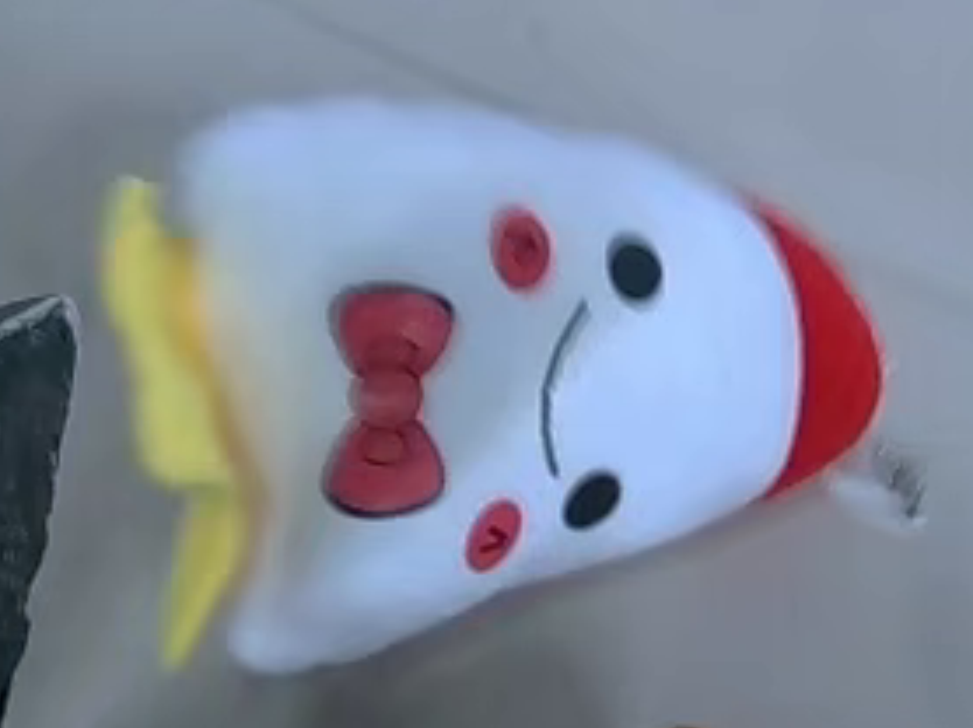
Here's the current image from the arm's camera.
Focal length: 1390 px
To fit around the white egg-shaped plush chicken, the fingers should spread 6.1 cm.
